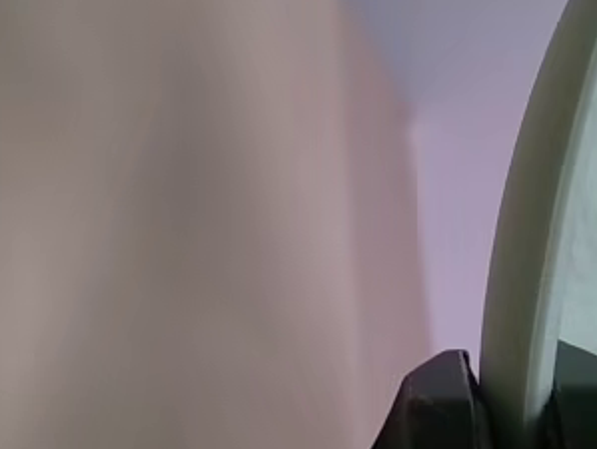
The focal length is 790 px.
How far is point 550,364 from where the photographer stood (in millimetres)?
71

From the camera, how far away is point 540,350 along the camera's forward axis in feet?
0.233

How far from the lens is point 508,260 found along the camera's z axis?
0.076 meters

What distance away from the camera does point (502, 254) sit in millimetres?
77

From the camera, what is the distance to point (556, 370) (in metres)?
0.075

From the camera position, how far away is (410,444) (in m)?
0.068

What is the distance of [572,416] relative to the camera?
0.069 meters
